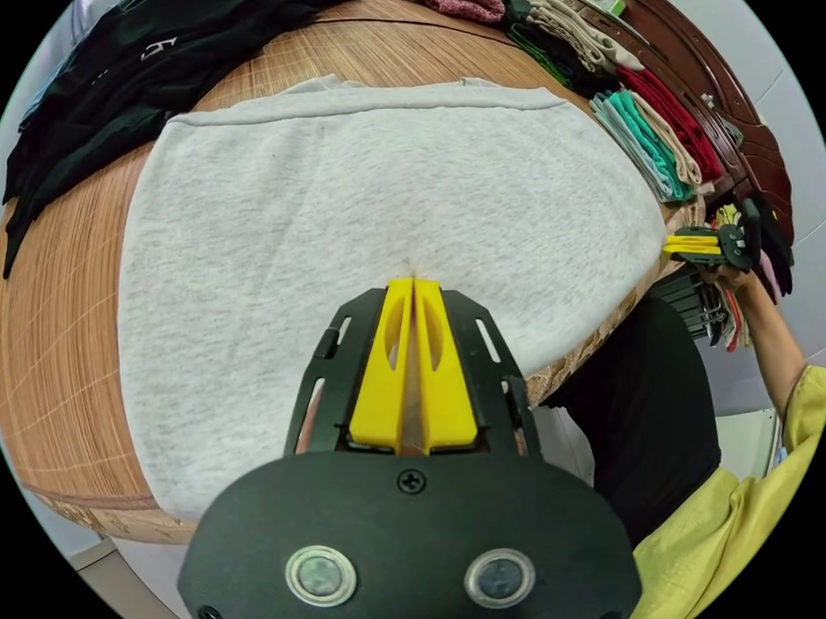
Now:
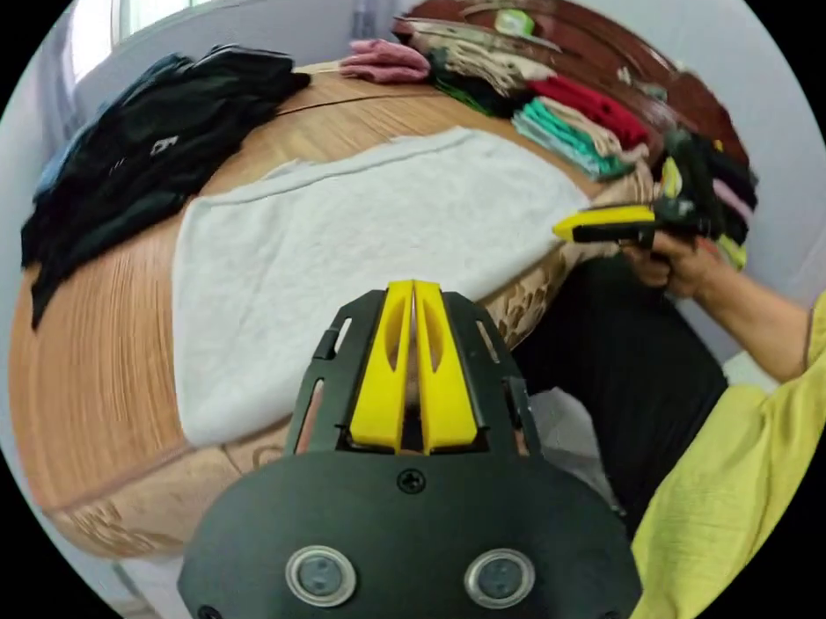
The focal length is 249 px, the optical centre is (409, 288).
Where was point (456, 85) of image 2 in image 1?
[533, 40]
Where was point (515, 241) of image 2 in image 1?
[609, 271]
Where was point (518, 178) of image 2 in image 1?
[610, 180]
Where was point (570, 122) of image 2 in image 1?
[657, 130]
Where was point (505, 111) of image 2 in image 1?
[587, 89]
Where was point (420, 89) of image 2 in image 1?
[489, 32]
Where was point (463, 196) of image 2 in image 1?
[557, 186]
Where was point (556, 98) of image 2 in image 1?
[648, 98]
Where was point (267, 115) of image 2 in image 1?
[302, 21]
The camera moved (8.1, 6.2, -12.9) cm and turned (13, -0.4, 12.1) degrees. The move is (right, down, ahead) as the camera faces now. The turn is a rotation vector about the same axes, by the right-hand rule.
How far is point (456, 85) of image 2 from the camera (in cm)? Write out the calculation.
Match in image 1: (533, 40)
Lens distortion: too large to triangulate
Estimated depth ≈ 101.2 cm
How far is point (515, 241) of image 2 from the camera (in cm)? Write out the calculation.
Match in image 1: (609, 271)
Lens distortion: too large to triangulate
Estimated depth ≈ 39.9 cm
